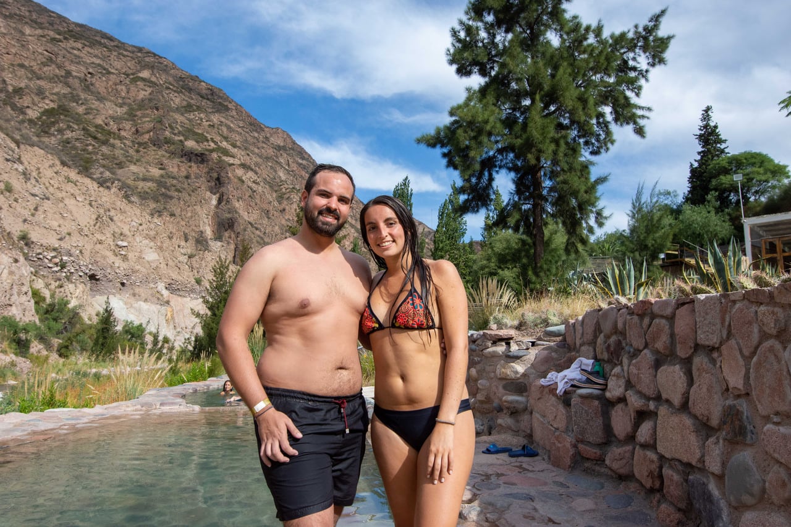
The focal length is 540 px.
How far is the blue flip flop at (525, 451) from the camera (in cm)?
474.6
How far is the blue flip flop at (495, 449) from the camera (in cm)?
493.0
